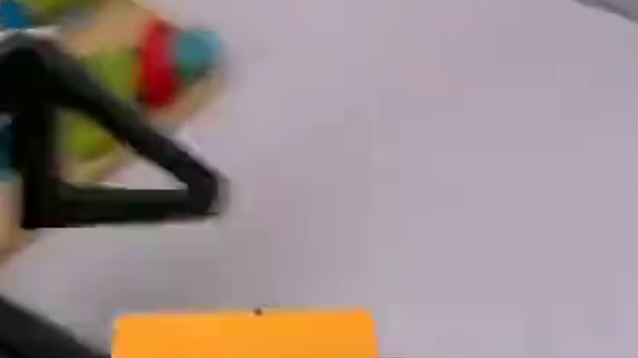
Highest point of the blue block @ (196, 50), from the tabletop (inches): 1.4
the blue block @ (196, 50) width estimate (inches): 1.4
